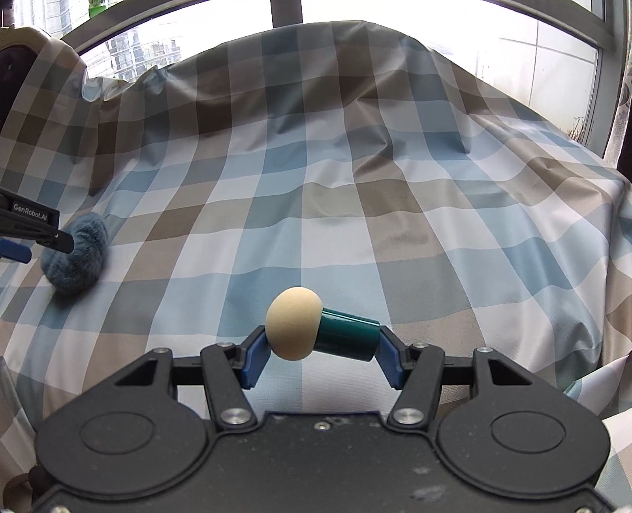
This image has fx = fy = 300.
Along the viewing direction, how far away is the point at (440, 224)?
Maybe 27.1 centimetres.
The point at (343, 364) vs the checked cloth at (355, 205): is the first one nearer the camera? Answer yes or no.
yes
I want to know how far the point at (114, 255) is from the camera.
About 28.1 centimetres.
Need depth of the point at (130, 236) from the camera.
30.4 centimetres.
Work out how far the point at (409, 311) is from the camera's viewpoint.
Roughly 20.5 centimetres.
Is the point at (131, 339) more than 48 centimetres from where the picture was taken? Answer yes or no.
no
